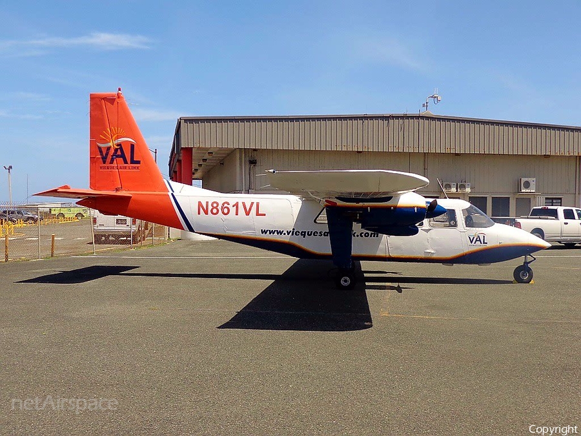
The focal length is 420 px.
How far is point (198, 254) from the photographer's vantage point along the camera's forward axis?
57.1 ft

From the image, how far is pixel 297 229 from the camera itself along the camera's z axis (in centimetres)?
1102

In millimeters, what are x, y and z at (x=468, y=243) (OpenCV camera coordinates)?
(4506, 652, 10625)

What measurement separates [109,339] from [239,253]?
11362 mm

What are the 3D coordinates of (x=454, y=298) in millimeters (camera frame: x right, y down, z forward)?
(3591, 1770, 9234)

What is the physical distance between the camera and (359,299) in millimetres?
9180

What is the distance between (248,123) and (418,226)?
1523 centimetres

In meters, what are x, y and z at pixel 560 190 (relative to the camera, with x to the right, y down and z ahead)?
(16.86, -1.74, 26.33)

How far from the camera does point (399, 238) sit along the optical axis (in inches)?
424

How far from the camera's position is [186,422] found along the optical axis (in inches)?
154

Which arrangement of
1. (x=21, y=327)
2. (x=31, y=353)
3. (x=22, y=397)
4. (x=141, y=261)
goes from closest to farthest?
(x=22, y=397), (x=31, y=353), (x=21, y=327), (x=141, y=261)

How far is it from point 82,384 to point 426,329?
201 inches

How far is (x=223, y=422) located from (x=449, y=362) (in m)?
3.12

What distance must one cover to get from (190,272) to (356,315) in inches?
254

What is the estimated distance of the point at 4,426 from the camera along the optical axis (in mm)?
3795

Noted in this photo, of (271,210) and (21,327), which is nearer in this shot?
(21,327)

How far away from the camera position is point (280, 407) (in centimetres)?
421

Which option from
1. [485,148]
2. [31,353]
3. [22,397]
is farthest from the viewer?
[485,148]

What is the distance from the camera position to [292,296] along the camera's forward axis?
30.9 feet

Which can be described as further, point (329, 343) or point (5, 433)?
point (329, 343)

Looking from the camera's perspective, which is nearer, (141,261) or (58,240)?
(141,261)

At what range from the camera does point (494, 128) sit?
24.9 m

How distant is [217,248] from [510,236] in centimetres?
1277
